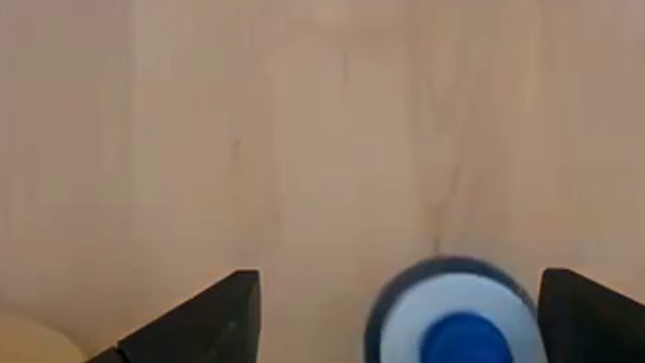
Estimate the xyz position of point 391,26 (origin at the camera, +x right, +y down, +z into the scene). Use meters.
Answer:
(0.024, -0.054, 0.220)

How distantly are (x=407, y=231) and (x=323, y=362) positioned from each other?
0.163 feet

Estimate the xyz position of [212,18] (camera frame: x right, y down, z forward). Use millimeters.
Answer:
(-40, -59, 228)

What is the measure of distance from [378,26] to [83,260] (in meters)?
0.13

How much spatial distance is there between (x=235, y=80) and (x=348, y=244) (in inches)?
2.76

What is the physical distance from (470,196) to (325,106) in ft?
0.19

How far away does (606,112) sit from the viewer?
20.5 centimetres

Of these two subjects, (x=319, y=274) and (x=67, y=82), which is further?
(x=67, y=82)

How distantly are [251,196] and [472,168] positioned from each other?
2.91 inches

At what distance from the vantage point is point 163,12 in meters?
0.23

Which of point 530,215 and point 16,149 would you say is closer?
point 530,215

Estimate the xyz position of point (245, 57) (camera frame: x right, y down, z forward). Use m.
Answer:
(-0.027, -0.044, 0.224)

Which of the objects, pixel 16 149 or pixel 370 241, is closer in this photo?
pixel 370 241

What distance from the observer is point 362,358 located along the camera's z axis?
200 millimetres

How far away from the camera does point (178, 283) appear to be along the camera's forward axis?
0.692ft

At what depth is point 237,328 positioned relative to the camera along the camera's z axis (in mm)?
88

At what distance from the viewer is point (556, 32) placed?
0.21 metres

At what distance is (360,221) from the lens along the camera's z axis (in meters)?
0.21

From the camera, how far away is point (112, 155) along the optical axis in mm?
222

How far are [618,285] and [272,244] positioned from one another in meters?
0.11

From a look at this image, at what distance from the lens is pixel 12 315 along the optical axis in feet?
0.68
